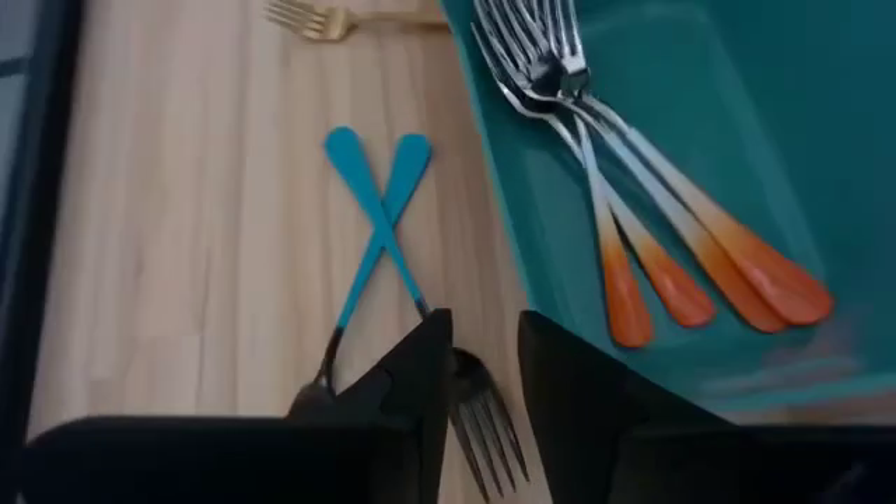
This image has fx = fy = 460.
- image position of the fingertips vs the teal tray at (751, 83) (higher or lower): Lower
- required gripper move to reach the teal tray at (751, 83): Right: 134 millimetres, up: 60 millimetres, forward: 136 millimetres
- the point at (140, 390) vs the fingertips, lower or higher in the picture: Lower
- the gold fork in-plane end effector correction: Left: 93 millimetres, up: 97 millimetres
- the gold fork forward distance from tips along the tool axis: 223 millimetres
